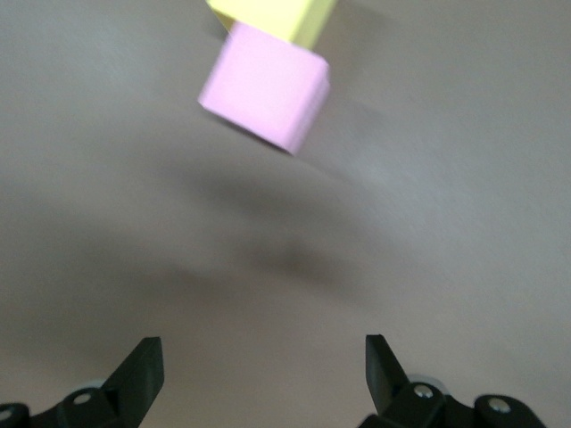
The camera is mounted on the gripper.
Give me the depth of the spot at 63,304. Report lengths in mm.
316 mm.
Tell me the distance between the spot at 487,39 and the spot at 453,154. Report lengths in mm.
85 mm.
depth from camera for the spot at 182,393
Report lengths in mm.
308 mm.
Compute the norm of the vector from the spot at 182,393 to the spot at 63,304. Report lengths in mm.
137 mm.
